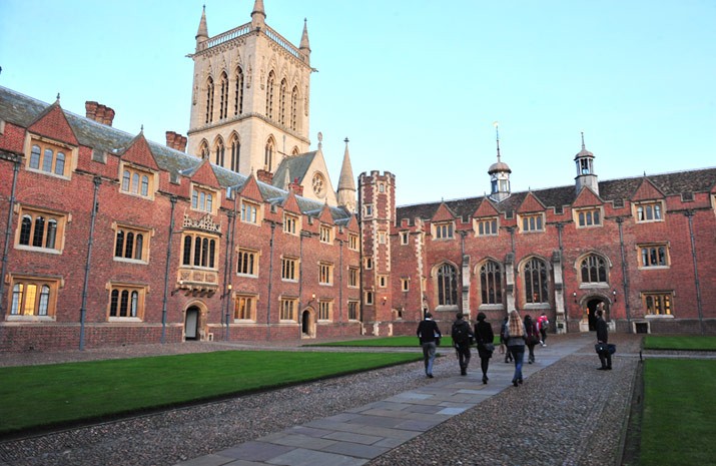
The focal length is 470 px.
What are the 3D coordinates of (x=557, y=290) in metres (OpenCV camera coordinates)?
(15.78, 4.52, 37.53)

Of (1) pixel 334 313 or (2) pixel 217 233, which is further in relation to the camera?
(1) pixel 334 313

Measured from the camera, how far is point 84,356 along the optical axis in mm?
18250

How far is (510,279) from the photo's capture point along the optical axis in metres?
39.7

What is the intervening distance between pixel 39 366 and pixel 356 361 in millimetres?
9819

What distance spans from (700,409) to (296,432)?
279 inches

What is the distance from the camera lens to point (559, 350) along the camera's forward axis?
2200cm

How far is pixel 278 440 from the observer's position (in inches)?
272

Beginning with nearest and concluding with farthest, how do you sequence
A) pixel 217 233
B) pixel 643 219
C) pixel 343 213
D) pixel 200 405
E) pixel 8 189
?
pixel 200 405
pixel 8 189
pixel 217 233
pixel 643 219
pixel 343 213

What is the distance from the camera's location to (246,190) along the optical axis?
31.9 m

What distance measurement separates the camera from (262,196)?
34.0 metres

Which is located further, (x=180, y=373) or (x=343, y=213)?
(x=343, y=213)

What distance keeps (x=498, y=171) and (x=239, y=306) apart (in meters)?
28.6

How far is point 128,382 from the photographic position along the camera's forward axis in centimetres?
1135

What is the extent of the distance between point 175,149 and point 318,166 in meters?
31.3

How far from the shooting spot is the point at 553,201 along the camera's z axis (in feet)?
137

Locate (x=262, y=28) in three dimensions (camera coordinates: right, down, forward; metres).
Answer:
(-12.94, -27.78, 64.44)

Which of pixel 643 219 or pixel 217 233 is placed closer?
pixel 217 233

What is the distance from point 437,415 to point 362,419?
1.36 meters

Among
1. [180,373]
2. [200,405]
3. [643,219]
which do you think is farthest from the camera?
[643,219]

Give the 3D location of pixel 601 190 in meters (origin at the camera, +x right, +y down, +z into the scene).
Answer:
(20.60, -3.56, 40.12)

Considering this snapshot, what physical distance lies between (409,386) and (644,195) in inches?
1287

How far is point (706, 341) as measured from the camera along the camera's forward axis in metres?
25.2
